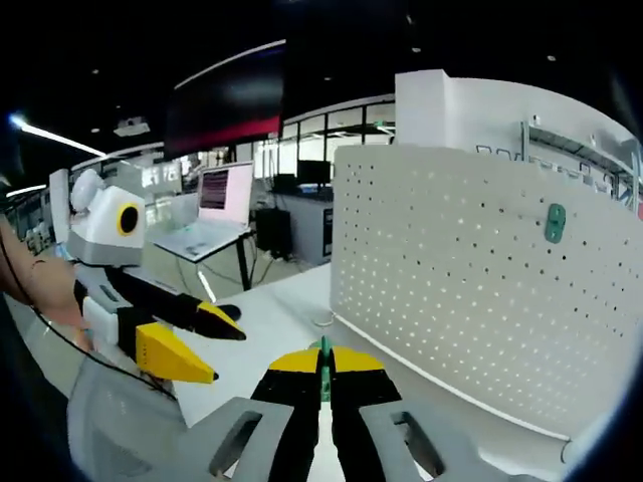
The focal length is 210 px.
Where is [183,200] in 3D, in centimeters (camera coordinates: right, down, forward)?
(-277.4, -95.2, 342.0)

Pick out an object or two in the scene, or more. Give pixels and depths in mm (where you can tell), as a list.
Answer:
- pegboard (462, 291): 247 mm
- small green hook (323, 363)

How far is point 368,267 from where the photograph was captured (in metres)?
0.378

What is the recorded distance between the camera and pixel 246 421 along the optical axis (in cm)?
4.6

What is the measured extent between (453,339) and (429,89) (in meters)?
2.865

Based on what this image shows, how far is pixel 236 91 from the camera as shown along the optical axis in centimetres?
49.3

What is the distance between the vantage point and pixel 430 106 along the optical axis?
1.937m

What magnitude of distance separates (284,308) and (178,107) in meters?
0.868

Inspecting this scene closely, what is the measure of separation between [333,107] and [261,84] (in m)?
4.281

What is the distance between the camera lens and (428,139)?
210.9 centimetres

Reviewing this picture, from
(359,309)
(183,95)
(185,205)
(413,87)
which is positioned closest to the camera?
(359,309)

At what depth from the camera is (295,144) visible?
518.4cm

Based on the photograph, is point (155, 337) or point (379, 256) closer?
point (155, 337)

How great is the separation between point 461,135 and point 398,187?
264.2 cm

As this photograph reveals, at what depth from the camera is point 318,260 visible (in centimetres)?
257.3

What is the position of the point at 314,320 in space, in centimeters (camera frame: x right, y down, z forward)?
(-2.4, 16.7, 47.4)

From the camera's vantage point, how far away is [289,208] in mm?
2668
